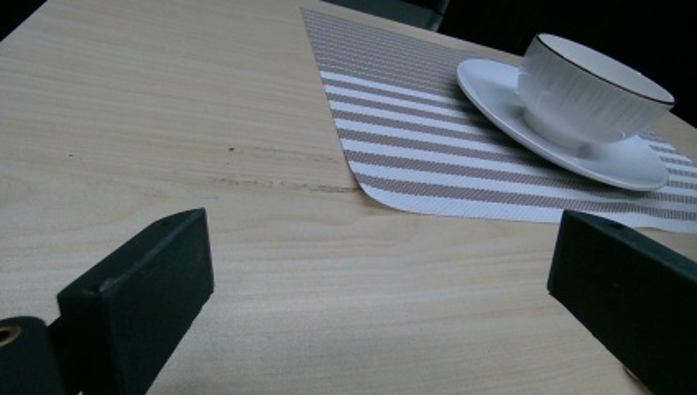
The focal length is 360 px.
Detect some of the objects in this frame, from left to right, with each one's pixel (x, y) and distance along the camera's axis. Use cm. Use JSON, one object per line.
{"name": "striped placemat", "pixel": [411, 139], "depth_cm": 24.8}
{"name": "white cup", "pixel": [574, 96], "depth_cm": 26.0}
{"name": "white saucer", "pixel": [630, 163], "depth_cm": 31.3}

